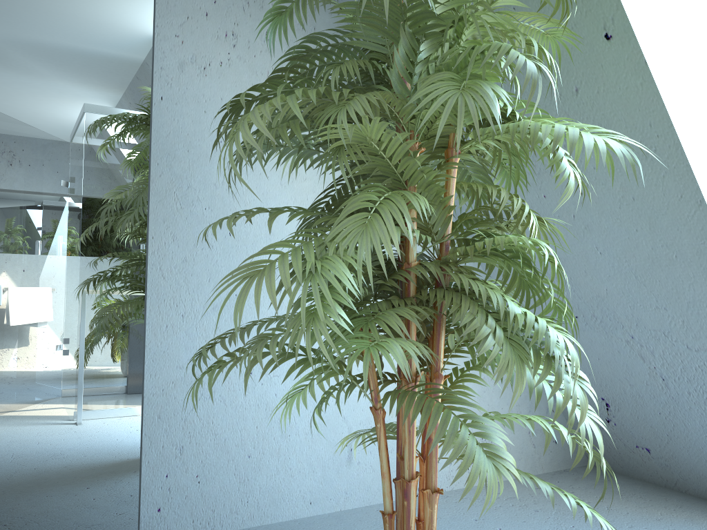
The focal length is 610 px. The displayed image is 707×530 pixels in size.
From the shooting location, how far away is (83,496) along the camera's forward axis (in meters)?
2.00

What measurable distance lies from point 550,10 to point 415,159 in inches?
38.1

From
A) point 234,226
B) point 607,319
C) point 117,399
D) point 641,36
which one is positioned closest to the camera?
point 641,36

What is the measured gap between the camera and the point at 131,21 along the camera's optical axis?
2.12 meters

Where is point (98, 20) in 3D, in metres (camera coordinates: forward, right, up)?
(2.07, -0.86, 0.83)

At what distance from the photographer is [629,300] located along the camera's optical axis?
228 cm

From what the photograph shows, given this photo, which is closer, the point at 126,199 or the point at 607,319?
the point at 126,199

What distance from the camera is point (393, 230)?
42.4 inches

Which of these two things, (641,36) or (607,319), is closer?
(641,36)

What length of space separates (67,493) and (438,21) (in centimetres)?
180

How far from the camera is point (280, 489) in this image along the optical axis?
2.32m

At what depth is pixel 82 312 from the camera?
6.60 ft

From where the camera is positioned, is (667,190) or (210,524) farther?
(210,524)

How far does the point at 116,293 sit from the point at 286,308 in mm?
616

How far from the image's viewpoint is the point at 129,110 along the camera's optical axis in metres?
2.10

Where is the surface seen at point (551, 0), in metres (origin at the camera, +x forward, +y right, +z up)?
(1.80, 0.58, 0.78)

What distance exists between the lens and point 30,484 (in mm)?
1923

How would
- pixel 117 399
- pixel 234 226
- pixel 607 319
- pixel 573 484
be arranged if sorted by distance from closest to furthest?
pixel 117 399 → pixel 234 226 → pixel 607 319 → pixel 573 484

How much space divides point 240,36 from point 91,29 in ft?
1.71

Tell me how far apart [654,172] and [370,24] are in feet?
3.62

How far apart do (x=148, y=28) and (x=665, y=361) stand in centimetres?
226

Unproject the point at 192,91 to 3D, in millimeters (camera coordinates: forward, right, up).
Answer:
(2198, -579, 623)

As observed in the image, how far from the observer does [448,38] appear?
1148mm
